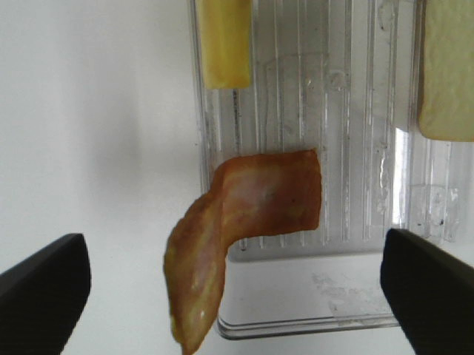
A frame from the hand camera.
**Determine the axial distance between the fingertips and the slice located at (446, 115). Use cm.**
5.5 cm.

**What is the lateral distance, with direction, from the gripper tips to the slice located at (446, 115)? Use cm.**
Right 9.3 cm.

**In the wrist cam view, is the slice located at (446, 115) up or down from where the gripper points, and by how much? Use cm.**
Up 3.4 cm.

